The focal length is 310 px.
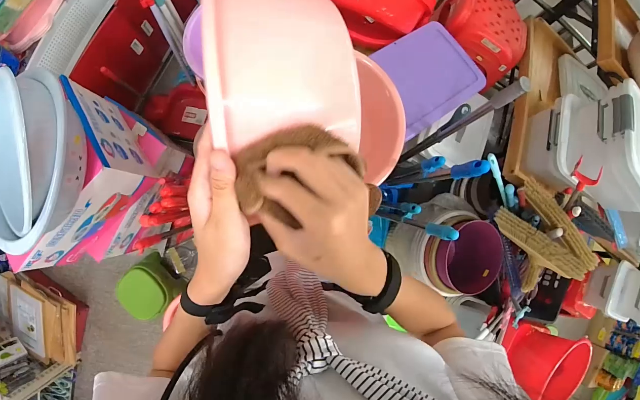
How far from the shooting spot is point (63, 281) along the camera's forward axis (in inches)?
47.87

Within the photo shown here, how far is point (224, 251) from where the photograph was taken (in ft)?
0.747

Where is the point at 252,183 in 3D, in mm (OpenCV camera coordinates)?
(-51, -12, 230)

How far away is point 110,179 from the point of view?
0.599 metres

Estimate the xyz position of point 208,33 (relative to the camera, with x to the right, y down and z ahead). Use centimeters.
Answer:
(-8.0, -12.3, 19.5)

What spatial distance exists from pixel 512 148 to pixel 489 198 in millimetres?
280

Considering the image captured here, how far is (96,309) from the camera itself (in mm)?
1199

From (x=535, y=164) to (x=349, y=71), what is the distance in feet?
2.840

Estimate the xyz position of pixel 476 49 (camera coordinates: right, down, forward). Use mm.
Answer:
(537, -478, 849)

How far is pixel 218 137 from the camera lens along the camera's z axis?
0.214 metres

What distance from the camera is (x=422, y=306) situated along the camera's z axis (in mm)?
359

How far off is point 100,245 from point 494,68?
56.69 inches

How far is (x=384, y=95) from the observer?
2.064 ft

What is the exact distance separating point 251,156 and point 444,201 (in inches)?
34.24

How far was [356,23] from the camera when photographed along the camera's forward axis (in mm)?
825

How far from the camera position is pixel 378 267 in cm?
28.0
